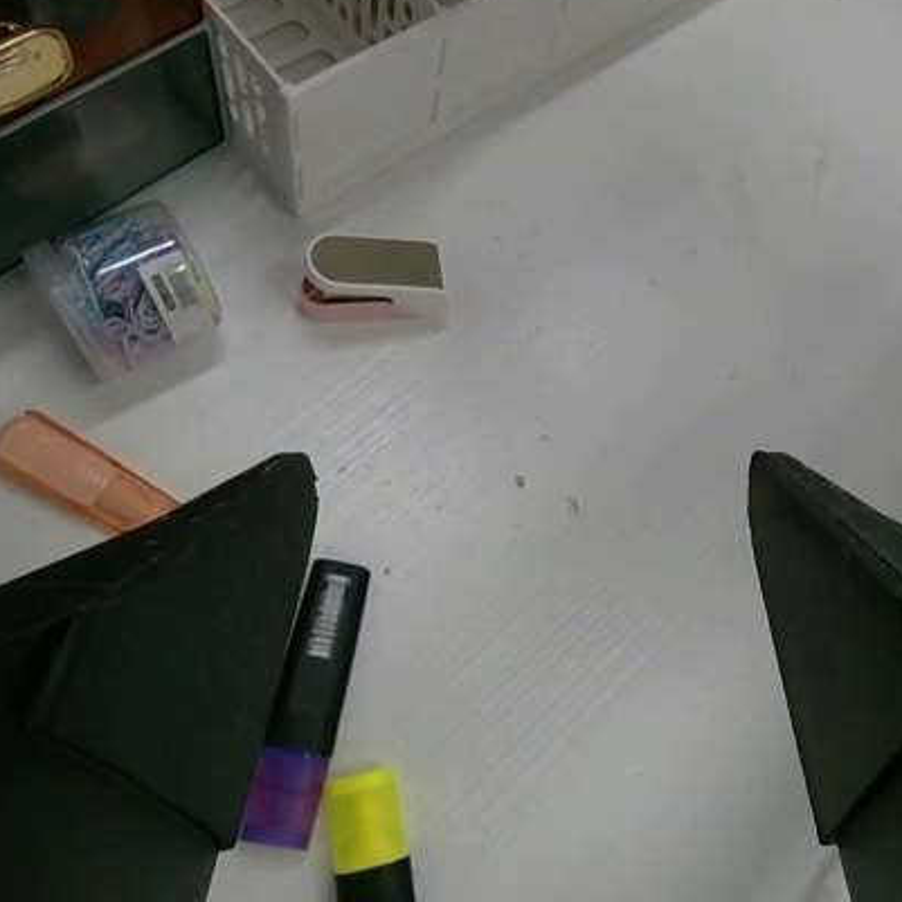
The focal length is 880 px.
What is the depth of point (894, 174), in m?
0.52
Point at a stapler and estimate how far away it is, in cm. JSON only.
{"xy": [374, 277], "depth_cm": 38.4}
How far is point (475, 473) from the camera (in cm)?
39.4
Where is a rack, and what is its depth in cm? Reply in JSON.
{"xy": [511, 14], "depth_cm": 41.3}
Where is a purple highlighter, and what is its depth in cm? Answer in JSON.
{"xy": [307, 700], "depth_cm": 33.0}
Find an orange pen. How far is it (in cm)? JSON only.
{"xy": [75, 473], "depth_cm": 34.5}
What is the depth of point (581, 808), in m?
0.35
